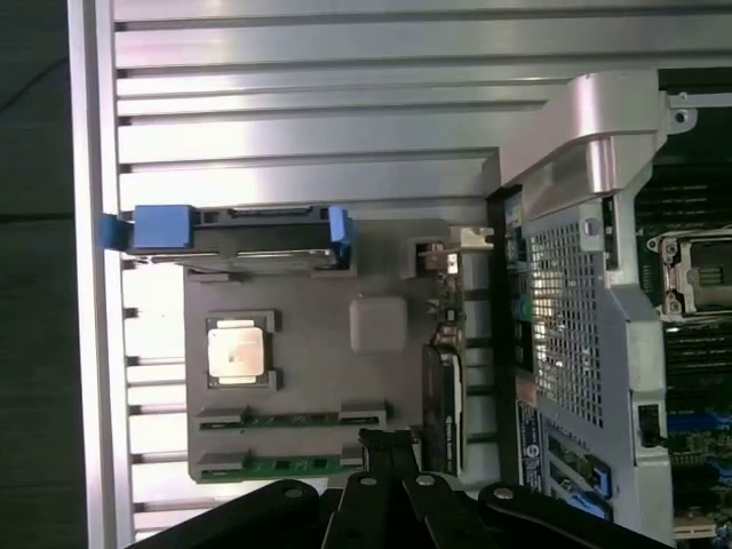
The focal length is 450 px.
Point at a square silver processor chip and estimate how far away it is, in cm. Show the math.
Position in the image: (237, 345)
Edge pixels: (236, 326), (236, 383)
Size in the image = 383 - 326 = 57 px
True size ~ 4.5 cm
Distance = focal length * true size / size in the image = 450 * 4.5 / 57 = 35.5 cm
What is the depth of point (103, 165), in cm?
37.1
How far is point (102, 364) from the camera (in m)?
0.369
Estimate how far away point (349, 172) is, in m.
0.376
